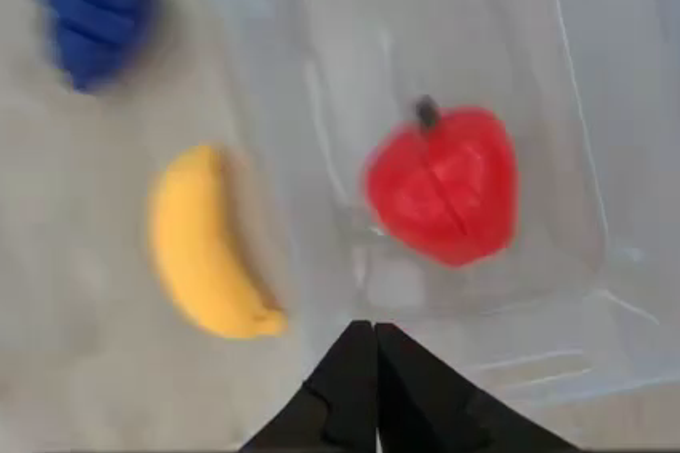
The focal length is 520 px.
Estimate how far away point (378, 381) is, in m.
0.081
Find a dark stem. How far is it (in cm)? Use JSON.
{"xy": [428, 111], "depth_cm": 18.8}
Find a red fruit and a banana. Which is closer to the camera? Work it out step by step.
Red fruit: at (442, 175), depth ≈ 17.7 cm
Banana: at (196, 261), depth ≈ 22.0 cm
Compare the depths: 17.7 < 22.0
Closer to the camera: red fruit
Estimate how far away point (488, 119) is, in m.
0.181
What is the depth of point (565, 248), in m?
0.226
